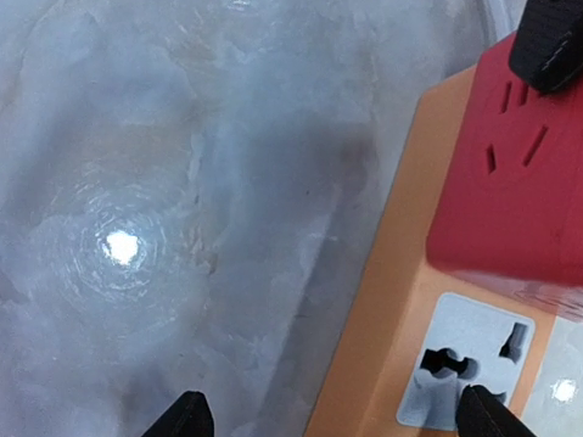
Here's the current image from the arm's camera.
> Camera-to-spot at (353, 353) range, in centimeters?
Roughly 10.7 centimeters
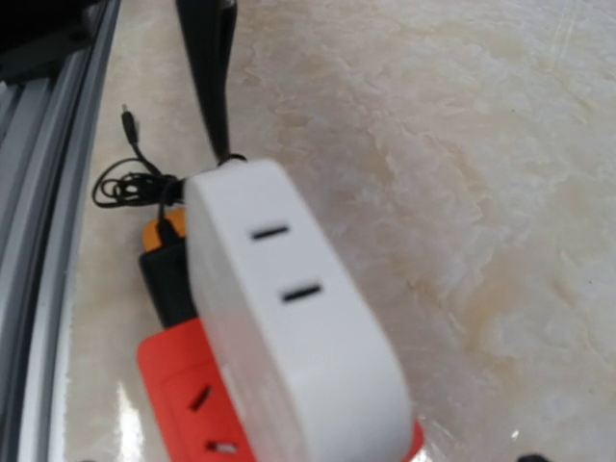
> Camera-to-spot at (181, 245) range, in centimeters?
Roughly 16.5 centimeters
